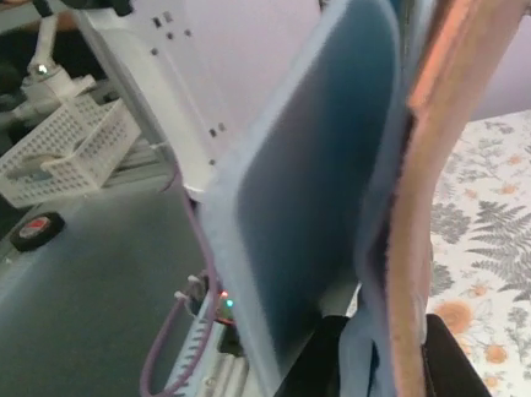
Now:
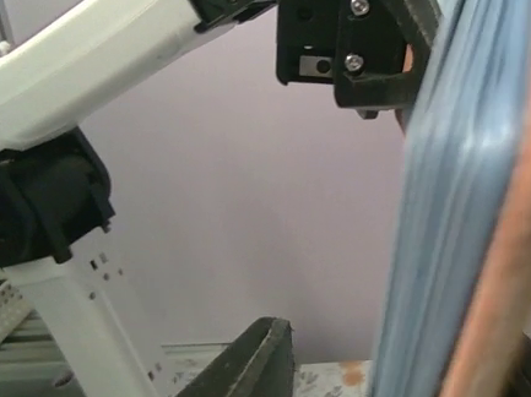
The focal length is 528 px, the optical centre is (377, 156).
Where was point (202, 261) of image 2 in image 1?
[254, 65]
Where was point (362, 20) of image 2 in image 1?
moved
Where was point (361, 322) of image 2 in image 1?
hidden
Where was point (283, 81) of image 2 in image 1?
moved
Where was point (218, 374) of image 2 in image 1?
on the gripper
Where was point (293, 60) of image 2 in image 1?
moved
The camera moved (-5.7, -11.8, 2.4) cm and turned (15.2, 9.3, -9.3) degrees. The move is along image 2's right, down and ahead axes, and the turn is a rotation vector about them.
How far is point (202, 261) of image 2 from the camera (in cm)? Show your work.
Match in image 1: (254, 65)
Lens distortion: small
Corrected for the turn = (254, 65) rotated by (-15.2, -9.3, 9.3) degrees = (168, 178)
Shift in y = 178 - 261 = -83 px
Pixels from centre = 178 - 156 = 22 px
Depth = (focal length * move down - pixels from centre * move ahead) / shift = (528 * (-11.8) - 22 * 2.4) / (-83) = (-6230.4 - 52.8) / (-83) = -6283.2 / (-83) = 75.7 cm
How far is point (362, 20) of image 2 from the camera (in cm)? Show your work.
Match in image 1: it moved, so can't triangulate
Depth ~ 19.1 cm
